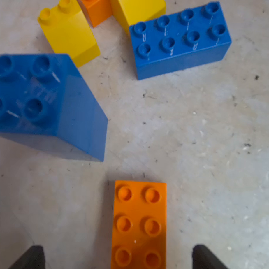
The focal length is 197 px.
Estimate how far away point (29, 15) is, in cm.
18.3
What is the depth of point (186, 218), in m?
0.13
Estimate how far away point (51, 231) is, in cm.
14.2
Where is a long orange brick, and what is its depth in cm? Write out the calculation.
Position in the image: (138, 244)
Edge pixels: (112, 243), (166, 245)
Size in the image = √((166 - 112)² + (245 - 243)²) = 54 px
Real size ≈ 3.1 cm
Distance from the camera = focal length · real size / size in the image = 197 · 3.1 / 54 = 11.3 cm
